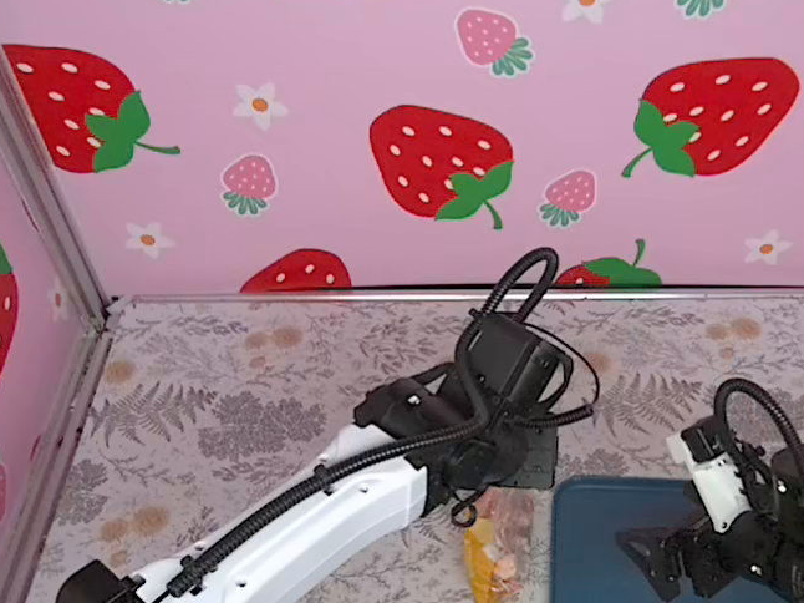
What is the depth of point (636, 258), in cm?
125.7
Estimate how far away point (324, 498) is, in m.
0.53
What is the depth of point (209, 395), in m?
1.14
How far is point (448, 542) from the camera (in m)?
1.01
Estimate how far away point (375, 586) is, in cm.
97.8
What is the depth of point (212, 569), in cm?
48.8
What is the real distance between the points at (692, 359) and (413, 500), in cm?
70.1
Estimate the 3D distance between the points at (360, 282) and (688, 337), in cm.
46.6
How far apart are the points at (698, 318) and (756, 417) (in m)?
0.18
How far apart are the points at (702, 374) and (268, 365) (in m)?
0.56
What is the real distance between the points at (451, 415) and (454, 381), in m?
0.06
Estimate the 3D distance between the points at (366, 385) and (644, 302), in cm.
40.1
